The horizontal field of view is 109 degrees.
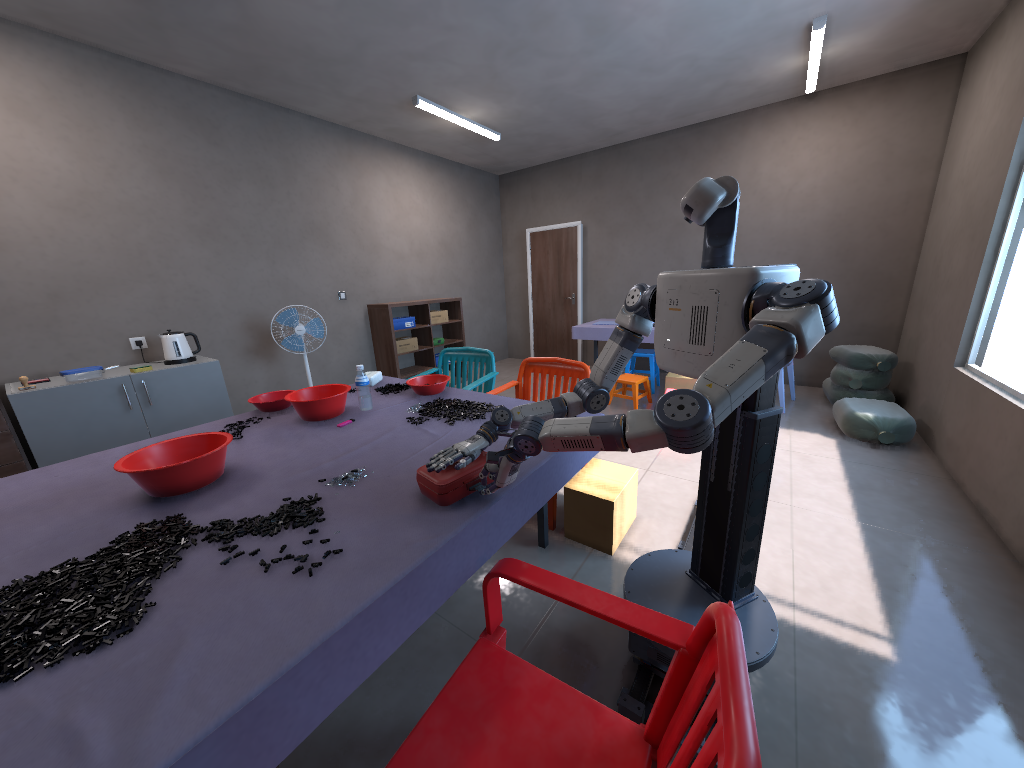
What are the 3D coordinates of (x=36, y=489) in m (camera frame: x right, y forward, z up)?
(-1.509, 1.163, -0.335)

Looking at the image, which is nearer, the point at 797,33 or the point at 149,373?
the point at 149,373

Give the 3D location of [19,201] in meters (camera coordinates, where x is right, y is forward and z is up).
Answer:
(-2.982, 2.219, 1.105)

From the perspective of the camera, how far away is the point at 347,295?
3.96m

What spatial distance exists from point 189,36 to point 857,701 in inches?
181.78

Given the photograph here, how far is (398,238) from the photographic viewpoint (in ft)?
14.40

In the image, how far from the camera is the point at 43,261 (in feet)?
7.60

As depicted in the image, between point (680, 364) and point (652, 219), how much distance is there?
436.6 centimetres

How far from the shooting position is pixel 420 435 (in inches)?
56.19

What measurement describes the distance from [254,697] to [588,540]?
5.025ft

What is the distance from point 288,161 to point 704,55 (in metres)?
3.60

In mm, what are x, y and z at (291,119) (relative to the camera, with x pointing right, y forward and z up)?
(-2006, 3335, 2406)

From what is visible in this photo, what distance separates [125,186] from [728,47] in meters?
4.47

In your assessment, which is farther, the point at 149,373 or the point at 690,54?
the point at 690,54

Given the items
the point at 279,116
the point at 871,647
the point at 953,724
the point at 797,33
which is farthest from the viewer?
the point at 279,116

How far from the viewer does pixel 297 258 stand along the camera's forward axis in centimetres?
351.2

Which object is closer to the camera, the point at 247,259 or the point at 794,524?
the point at 794,524

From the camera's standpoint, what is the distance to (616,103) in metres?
3.54

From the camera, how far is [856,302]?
370.7 cm

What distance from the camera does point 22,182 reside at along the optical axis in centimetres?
222.0

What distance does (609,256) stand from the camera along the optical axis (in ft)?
16.49

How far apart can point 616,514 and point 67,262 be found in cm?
373.9

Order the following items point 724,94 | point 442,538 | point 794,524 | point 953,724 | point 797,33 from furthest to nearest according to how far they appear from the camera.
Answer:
1. point 724,94
2. point 797,33
3. point 794,524
4. point 953,724
5. point 442,538
